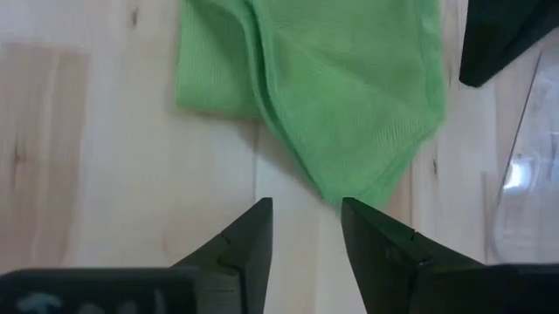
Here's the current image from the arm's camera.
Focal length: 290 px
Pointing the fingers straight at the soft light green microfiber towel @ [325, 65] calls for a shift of 18 millimeters to the right and 47 millimeters up.
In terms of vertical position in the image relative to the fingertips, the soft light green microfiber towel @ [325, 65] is further up.
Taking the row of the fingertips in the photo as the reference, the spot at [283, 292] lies below it.
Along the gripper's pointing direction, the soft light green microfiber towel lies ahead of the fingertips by 99 millimeters.
